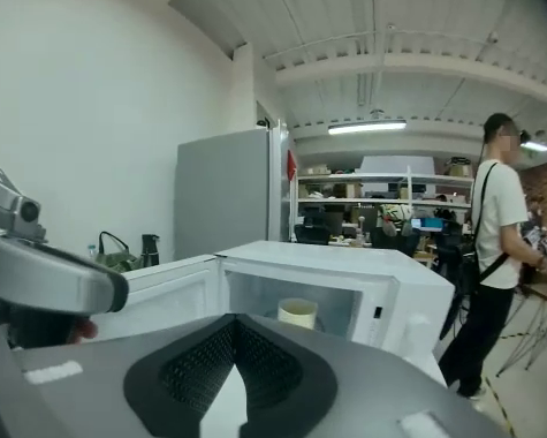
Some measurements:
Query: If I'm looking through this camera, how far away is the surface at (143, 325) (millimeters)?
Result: Roughly 197 mm.
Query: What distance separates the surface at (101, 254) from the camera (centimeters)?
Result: Roughly 49.8 cm.
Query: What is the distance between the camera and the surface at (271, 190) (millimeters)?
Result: Roughly 731 mm.
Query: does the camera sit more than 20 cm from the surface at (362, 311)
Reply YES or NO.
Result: YES.
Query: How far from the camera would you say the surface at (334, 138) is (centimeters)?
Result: Roughly 348.7 cm.
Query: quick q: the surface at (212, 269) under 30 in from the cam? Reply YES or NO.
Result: YES.
